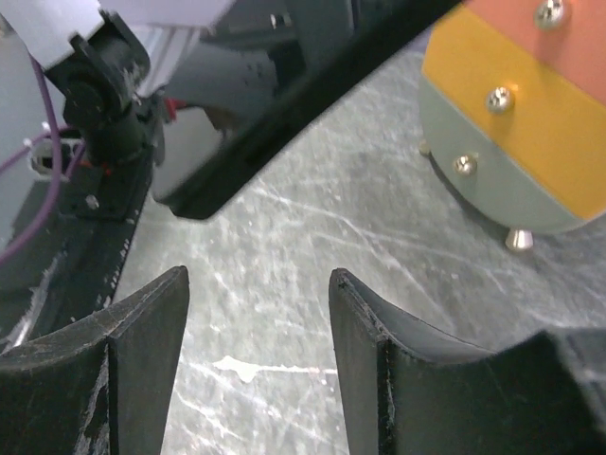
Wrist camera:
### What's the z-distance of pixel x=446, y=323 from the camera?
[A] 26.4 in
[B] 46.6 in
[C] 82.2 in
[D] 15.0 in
D

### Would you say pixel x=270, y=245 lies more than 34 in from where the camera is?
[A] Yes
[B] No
B

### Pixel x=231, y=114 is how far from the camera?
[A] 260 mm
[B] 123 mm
B

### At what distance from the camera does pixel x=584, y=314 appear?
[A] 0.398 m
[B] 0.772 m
A

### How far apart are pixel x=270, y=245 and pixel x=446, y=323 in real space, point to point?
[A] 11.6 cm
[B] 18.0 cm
B

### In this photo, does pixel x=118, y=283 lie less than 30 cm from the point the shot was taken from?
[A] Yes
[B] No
B

